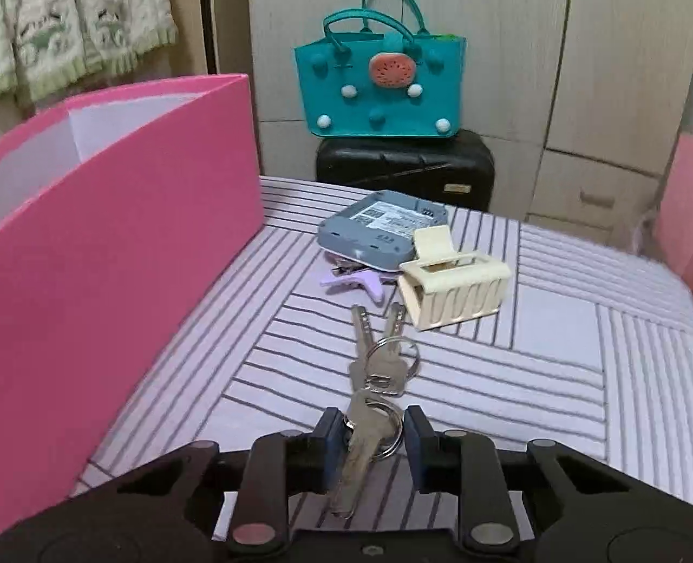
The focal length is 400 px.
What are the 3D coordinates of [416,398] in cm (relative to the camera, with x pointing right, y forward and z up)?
(3.2, 17.8, -5.3)

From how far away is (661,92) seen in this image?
0.66 meters

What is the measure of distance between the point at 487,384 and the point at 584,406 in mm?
53

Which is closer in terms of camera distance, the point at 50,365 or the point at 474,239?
the point at 50,365

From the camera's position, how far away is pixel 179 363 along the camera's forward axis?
195mm

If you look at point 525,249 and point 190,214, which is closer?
point 190,214

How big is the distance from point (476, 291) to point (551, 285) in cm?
7.7

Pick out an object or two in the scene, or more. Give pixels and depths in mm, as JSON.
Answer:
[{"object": "purple star clip", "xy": [354, 281], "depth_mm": 226}, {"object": "pink box", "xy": [95, 260], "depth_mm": 143}, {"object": "teal bag", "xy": [379, 93], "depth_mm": 705}]

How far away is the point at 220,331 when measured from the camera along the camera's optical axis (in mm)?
213

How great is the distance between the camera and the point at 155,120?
0.517 feet

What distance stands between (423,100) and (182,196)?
2.065 ft

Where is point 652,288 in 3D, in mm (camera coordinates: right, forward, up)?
(229, 241, 2)

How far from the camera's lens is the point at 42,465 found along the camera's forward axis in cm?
11.9

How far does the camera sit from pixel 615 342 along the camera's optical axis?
200mm

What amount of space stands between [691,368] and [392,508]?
20.9cm

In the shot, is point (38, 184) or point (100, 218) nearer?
point (100, 218)

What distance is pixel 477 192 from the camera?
2.454 ft

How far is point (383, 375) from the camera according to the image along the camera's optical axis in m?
0.19
